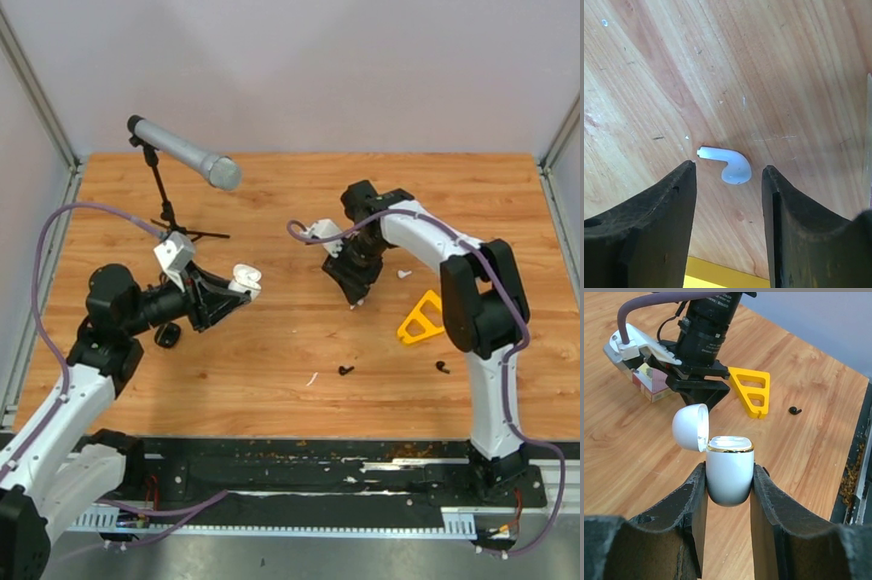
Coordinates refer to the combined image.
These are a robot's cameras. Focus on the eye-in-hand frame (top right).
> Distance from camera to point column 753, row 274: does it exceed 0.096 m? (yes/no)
yes
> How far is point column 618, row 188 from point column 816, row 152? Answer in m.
0.131 m
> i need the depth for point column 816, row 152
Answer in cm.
15.4 cm
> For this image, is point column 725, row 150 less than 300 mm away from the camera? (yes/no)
yes
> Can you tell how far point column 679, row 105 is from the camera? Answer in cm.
15.6 cm
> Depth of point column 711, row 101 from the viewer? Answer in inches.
5.9 in
